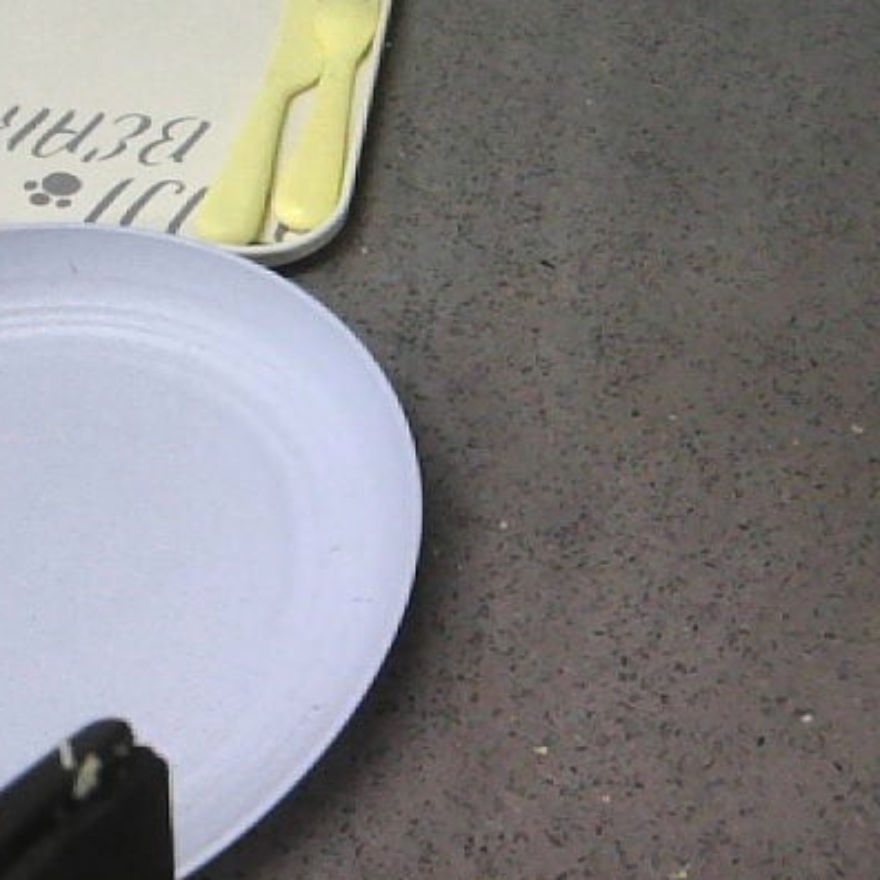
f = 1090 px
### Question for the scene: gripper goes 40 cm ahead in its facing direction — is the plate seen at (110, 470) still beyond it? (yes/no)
no

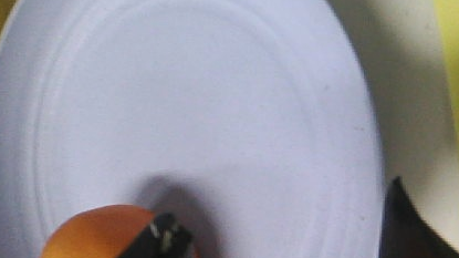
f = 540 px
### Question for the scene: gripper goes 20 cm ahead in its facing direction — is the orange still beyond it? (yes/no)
no

